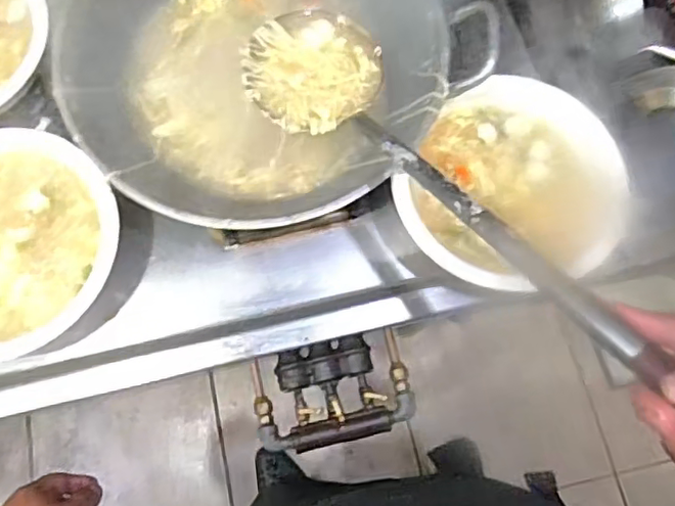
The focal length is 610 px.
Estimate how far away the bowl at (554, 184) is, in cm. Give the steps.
Endpoints: (390, 187), (630, 187)
Real size ≈ 25.3 cm
Size in pixels = 630 − 390 = 240 px
Distance = focal length × real size ÷ size in pixels = 610 × 25.3 ÷ 240 = 64.3 cm
